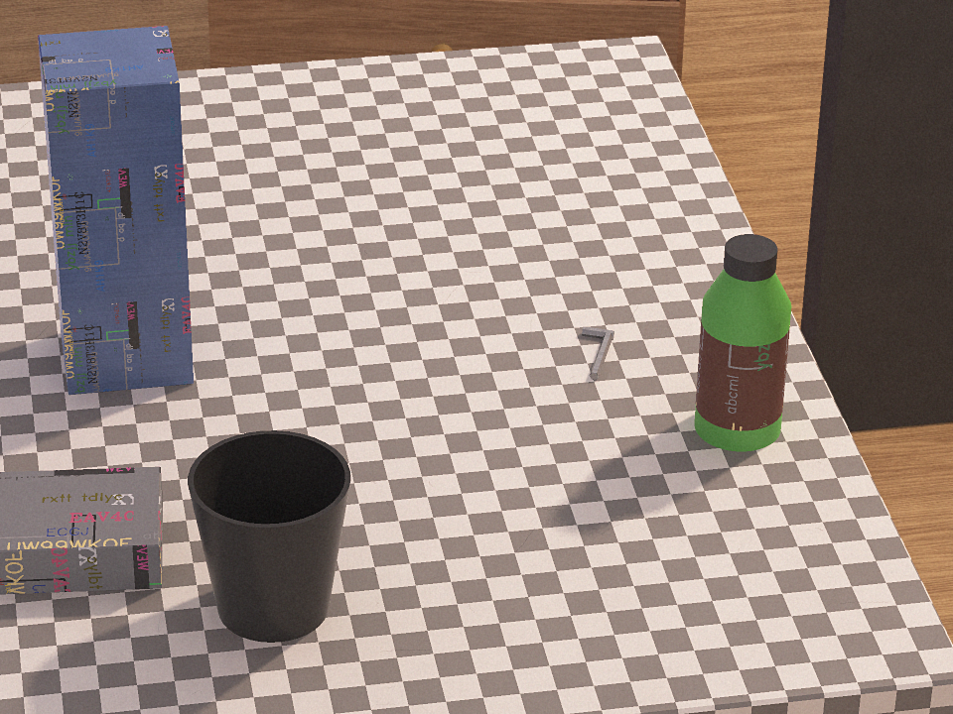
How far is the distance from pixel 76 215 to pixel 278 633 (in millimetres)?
287

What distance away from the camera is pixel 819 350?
10.791ft

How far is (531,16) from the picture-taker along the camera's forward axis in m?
3.618

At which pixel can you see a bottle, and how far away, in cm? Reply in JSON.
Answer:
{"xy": [744, 349], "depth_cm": 171.6}

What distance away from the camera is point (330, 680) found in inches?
62.28

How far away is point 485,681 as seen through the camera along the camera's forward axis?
1583 millimetres

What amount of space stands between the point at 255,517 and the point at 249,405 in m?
0.164

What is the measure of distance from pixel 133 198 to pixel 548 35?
1.948 metres

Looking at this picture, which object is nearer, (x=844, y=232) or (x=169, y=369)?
(x=169, y=369)

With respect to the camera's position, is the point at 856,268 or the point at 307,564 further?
the point at 856,268

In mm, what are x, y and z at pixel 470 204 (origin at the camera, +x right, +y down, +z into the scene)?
(-4, -100, 1981)

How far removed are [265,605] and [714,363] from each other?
0.313 m

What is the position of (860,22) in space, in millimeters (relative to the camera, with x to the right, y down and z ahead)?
(390, -341, 3065)

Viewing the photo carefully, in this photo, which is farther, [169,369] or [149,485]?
[169,369]

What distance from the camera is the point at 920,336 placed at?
330.3 cm

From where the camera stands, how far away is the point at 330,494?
1612mm

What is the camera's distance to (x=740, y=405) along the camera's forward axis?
5.701ft

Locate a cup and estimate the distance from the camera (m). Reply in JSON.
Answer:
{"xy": [270, 560], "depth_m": 1.565}

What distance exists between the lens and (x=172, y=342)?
178.6 cm
